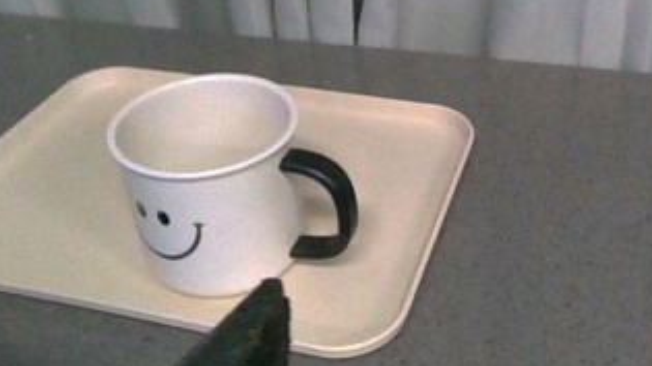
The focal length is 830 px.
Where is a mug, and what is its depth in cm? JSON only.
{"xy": [205, 154], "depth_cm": 46.6}
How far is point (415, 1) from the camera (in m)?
0.656
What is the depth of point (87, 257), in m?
0.466
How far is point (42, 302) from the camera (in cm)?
43.8
